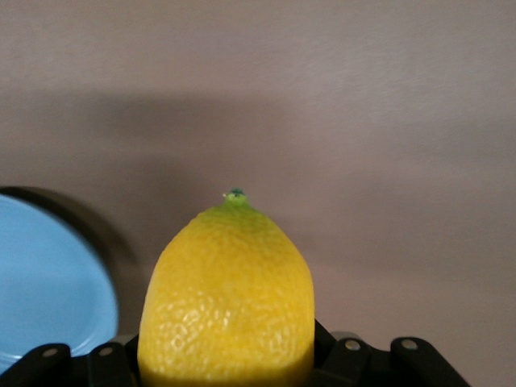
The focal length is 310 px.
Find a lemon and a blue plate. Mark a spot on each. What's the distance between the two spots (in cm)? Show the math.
Lemon: pixel (228, 318), depth ≈ 8.6 cm
Blue plate: pixel (58, 298), depth ≈ 27.4 cm
Offset across the image ≈ 18.0 cm
Depth offset = 27.4 - 8.6 = 18.8 cm
Total distance = √(offset across the image² + depth offset²) = √(18.0² + 18.8²) = 26.0 cm
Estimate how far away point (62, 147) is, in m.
0.244
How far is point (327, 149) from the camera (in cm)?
24.0
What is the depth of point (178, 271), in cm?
9.5
